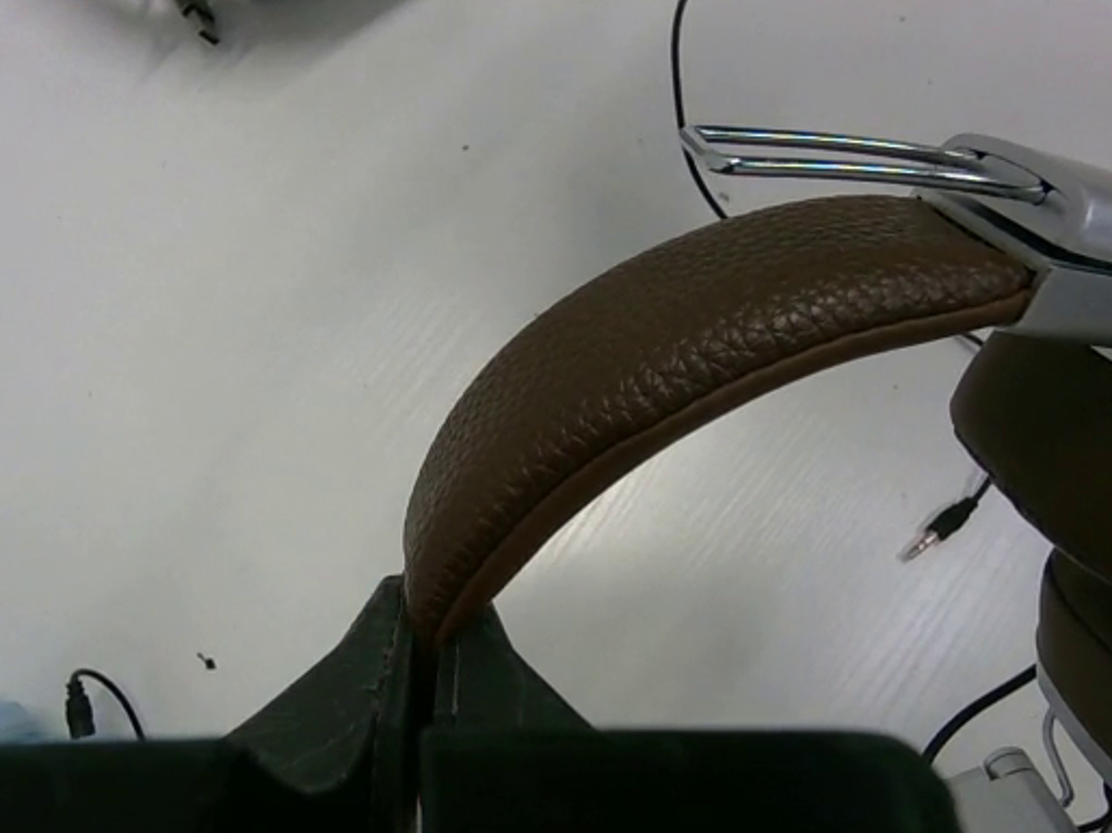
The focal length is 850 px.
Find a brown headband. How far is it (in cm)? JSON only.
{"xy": [740, 308], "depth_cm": 9.3}
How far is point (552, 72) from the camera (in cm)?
36.8
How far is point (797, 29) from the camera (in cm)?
36.6
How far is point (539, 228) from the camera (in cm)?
35.7
